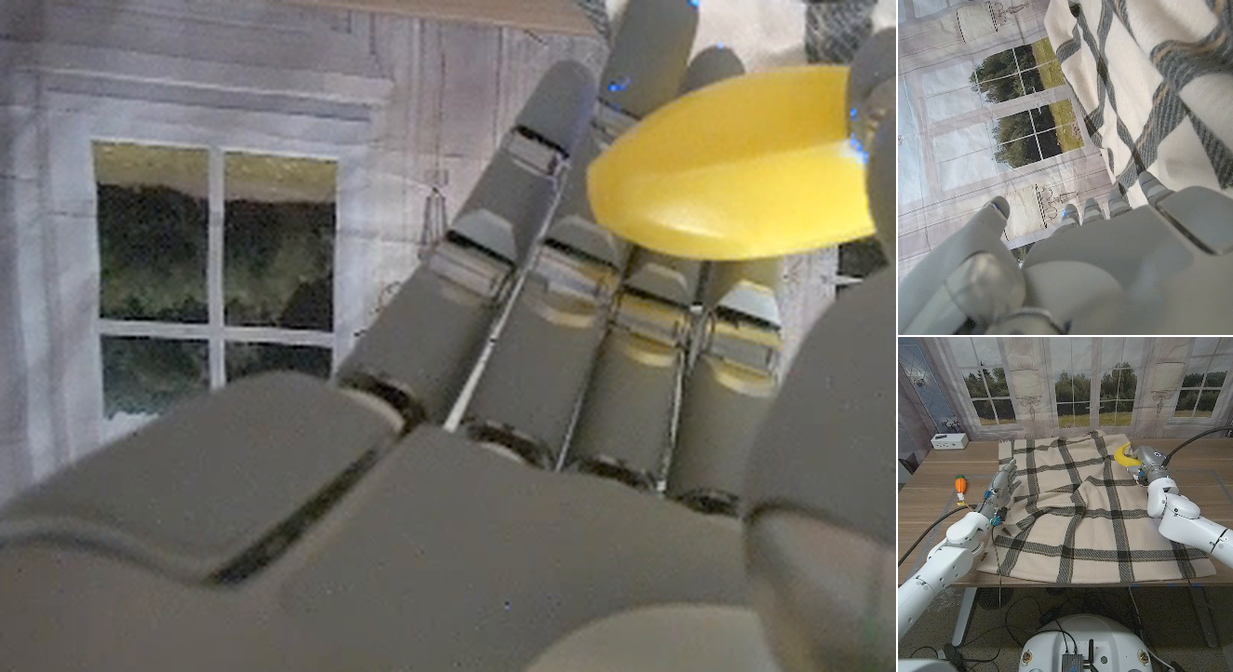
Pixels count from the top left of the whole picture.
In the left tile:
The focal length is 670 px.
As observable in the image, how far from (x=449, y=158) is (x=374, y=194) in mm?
62

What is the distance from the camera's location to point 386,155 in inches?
21.32

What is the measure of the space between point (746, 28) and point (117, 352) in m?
0.506

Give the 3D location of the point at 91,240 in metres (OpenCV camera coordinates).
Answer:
(-0.242, -0.066, 0.602)

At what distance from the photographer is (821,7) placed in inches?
11.81

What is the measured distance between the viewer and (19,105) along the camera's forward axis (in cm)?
59.6

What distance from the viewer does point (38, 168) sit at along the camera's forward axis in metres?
0.600

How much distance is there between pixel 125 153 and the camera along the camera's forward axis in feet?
1.924

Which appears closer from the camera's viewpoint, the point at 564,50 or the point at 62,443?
the point at 564,50

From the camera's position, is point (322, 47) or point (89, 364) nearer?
point (322, 47)

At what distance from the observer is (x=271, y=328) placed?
0.580m

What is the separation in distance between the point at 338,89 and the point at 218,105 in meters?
0.084

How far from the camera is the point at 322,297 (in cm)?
56.6

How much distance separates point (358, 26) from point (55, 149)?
229 millimetres

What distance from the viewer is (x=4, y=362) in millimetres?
629

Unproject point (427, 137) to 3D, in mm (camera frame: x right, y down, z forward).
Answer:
(-9, -137, 532)
